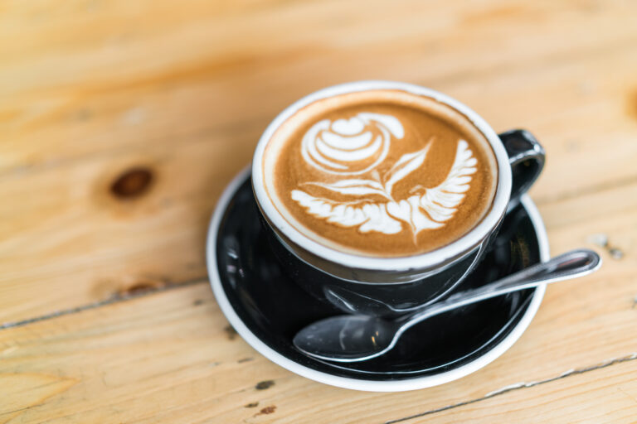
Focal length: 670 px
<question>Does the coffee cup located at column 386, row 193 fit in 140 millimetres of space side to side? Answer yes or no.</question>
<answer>yes</answer>
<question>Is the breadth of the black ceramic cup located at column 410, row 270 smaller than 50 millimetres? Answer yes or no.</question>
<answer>no</answer>
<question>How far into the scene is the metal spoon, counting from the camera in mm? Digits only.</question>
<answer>288</answer>
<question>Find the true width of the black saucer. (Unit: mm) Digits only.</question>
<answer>139</answer>
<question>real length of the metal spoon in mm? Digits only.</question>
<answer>134</answer>
